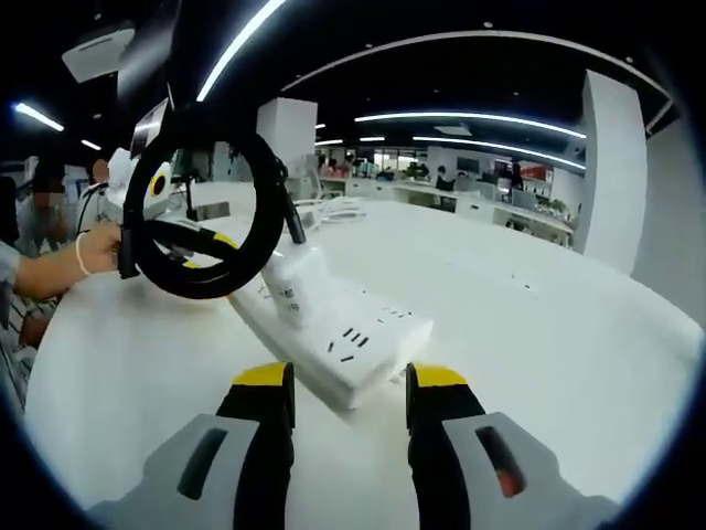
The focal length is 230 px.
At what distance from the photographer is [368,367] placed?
12.1 cm

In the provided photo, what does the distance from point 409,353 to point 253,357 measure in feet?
0.369

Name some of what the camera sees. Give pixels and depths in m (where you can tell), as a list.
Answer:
- cable ring (204, 215)
- power strip (335, 337): 0.139 m
- charger (292, 284): 0.131 m

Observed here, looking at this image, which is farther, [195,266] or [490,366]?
[195,266]

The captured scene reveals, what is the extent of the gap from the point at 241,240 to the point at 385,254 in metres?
0.266

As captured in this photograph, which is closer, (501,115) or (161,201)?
(161,201)

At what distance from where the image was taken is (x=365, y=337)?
0.455ft

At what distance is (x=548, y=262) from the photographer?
39.9 centimetres

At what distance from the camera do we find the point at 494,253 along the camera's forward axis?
0.419m

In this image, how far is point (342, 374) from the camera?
116 mm

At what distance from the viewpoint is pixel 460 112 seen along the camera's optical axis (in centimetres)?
356.4

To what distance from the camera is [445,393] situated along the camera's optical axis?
2.99 inches

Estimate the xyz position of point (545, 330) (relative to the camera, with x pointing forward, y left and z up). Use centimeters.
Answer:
(18.0, -21.0, -7.1)

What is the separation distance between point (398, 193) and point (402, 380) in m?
2.834

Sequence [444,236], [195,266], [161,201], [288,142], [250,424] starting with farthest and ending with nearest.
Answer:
[288,142]
[444,236]
[195,266]
[161,201]
[250,424]

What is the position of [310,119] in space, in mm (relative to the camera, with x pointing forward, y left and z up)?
(4511, 910, 3287)

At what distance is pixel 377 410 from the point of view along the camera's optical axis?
4.68 inches

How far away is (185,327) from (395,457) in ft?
0.638
